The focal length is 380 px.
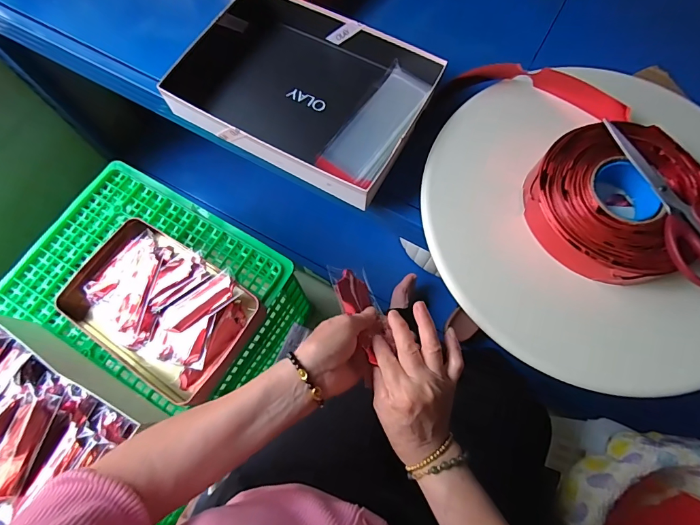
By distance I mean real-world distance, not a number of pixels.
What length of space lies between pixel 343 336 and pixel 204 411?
0.457 ft

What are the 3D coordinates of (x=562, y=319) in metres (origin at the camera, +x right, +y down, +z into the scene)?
(0.236, 0.063, 0.426)

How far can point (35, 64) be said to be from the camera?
79.8 cm

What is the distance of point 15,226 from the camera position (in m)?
1.039

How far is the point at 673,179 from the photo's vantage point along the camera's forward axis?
1.385 ft

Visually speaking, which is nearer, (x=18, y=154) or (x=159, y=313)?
(x=159, y=313)

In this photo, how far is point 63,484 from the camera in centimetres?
28.1

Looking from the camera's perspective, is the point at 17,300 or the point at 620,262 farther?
the point at 17,300

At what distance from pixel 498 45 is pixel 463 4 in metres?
0.089

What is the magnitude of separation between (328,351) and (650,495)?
57.8 centimetres

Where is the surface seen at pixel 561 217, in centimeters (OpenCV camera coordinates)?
(22.4, -4.8, 40.5)

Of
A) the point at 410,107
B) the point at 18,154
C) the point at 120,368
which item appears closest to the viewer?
the point at 410,107

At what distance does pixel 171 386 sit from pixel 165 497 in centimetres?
33.4

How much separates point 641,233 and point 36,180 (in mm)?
1349

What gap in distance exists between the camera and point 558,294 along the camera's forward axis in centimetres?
42.9

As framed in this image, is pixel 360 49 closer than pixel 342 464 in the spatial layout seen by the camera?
No

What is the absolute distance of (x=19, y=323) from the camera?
2.137 feet

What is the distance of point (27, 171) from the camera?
1.000 metres

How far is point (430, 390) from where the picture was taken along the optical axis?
1.136 ft

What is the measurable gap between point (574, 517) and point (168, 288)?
2.206 ft

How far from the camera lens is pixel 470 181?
454 millimetres

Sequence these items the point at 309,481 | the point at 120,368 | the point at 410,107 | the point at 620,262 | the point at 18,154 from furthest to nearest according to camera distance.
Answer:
the point at 18,154 → the point at 120,368 → the point at 410,107 → the point at 309,481 → the point at 620,262

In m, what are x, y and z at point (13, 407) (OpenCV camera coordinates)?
(-0.472, 0.202, 0.522)
